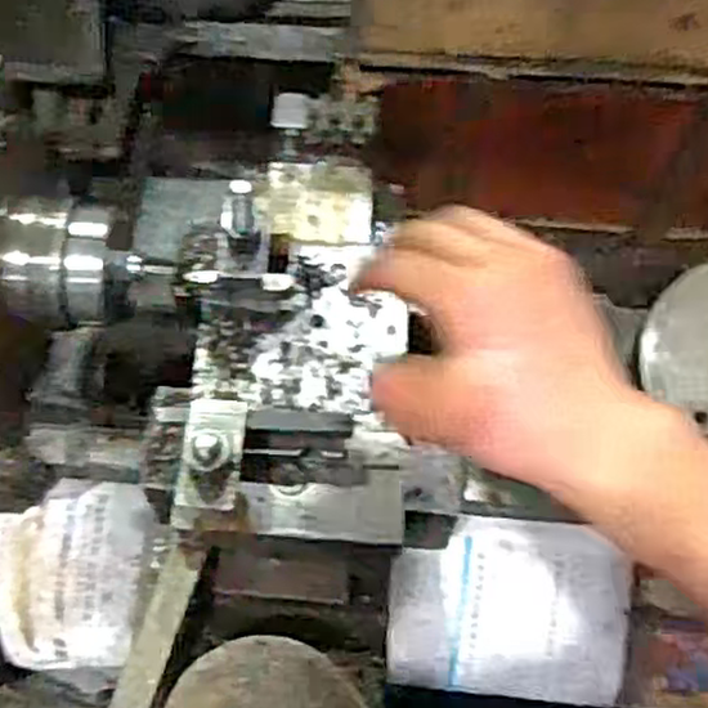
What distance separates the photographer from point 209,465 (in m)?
0.395

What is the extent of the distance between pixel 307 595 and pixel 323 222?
0.781 ft

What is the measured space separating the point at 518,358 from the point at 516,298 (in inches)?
0.85

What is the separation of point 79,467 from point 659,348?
0.364 meters

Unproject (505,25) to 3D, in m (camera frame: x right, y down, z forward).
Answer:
(0.097, -0.216, 0.593)

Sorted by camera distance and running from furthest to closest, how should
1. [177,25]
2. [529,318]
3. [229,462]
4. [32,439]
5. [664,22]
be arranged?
[177,25] → [664,22] → [32,439] → [229,462] → [529,318]

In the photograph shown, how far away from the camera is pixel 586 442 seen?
1.077 feet

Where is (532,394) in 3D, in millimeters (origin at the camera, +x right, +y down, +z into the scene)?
(62, 14, 326)

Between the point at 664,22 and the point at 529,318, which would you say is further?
the point at 664,22

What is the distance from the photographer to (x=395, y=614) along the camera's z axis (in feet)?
2.023

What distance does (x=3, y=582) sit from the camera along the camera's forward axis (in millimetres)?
609

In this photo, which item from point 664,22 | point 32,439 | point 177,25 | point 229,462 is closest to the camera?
point 229,462

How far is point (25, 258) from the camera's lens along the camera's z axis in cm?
43.9

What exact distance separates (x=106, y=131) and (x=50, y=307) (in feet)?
1.056

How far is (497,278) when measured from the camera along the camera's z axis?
1.055 ft

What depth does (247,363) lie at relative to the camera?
48.0 cm

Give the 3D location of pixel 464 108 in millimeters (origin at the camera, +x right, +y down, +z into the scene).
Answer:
(77, -177, 650)

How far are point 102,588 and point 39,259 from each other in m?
0.268

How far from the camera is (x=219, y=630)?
1.560ft

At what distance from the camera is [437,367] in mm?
333

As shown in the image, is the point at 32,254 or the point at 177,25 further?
the point at 177,25

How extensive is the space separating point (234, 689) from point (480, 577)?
9.01 inches

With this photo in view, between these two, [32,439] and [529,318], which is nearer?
[529,318]
